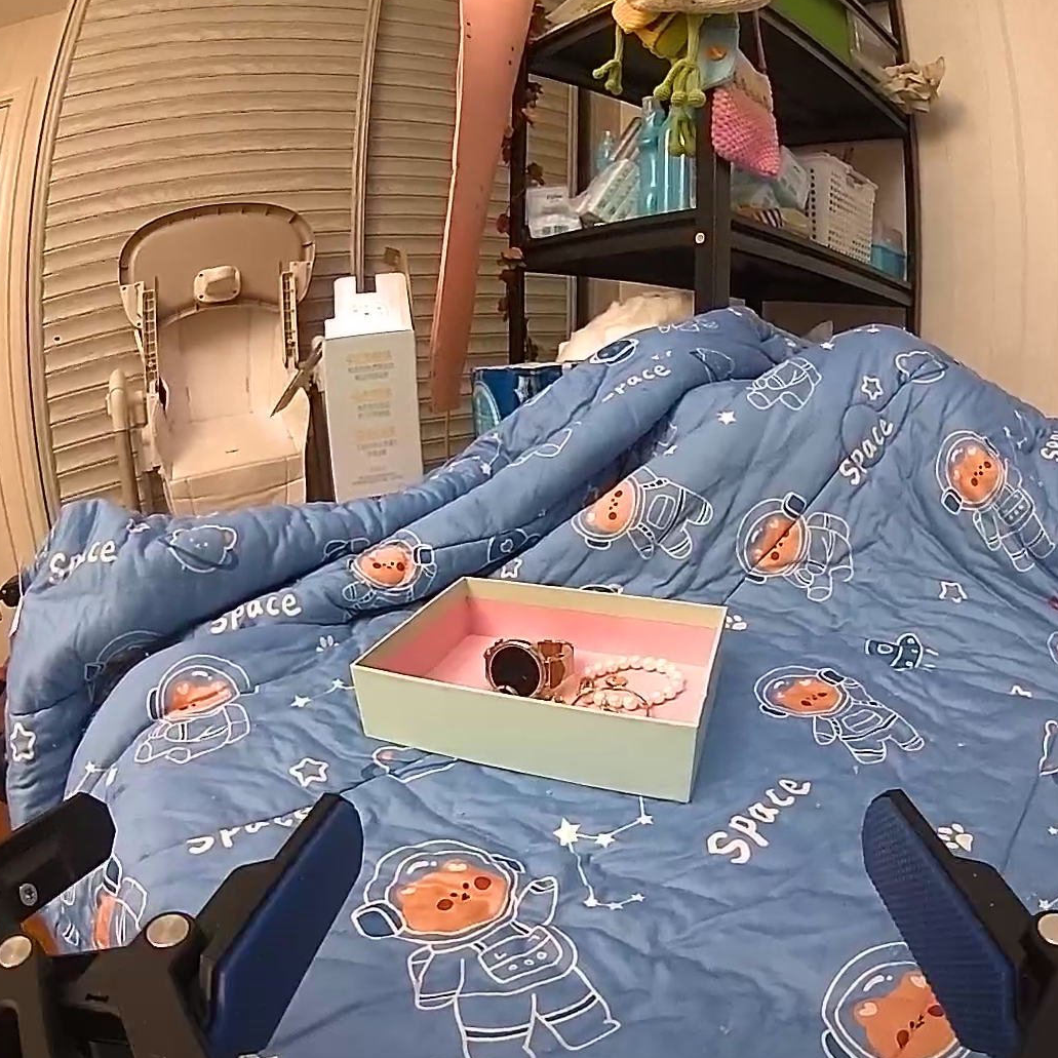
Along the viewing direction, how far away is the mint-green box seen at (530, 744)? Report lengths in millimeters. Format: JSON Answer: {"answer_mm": 328}
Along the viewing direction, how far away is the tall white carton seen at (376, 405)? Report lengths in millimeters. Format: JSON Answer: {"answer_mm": 705}
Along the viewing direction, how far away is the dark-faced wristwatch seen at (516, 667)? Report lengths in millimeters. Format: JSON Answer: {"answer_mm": 397}
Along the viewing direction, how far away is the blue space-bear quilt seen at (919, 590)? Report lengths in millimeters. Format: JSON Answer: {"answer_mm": 500}
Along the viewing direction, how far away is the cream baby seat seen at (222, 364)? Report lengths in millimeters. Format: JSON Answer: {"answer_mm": 1207}
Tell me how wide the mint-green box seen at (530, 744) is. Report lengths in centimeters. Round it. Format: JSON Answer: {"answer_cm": 22}
